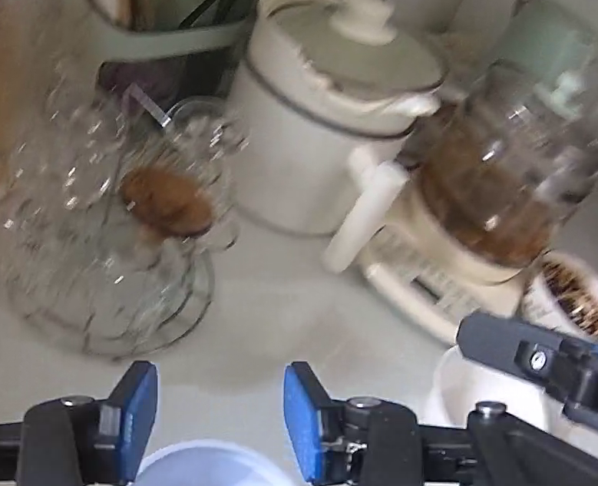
Which object lies further away from the lens, the spot at [84, 43] or the spot at [560, 238]?
Options: the spot at [84, 43] | the spot at [560, 238]
Answer: the spot at [560, 238]
the camera and the spot at [1, 447] less than 15 centimeters apart?
Options: No | Yes
Answer: Yes
Between the spot at [204, 159] and the spot at [176, 345], how far is it?
Options: 14.3 centimeters | 29.2 centimeters
Answer: 14.3 centimeters
At what distance from the camera does the spot at [411, 261] appear?
Options: 29.3 centimeters | 54.8 centimeters
Answer: 54.8 centimeters
Find the distance between the spot at [204, 159] and the camera.
Options: 41.3 centimeters | 28.7 centimeters | 59.6 centimeters | 19.9 centimeters
Answer: 41.3 centimeters
Let me know the depth of the spot at [266, 346].
Options: 96.3 centimeters | 46.1 centimeters | 22.1 centimeters
Answer: 46.1 centimeters
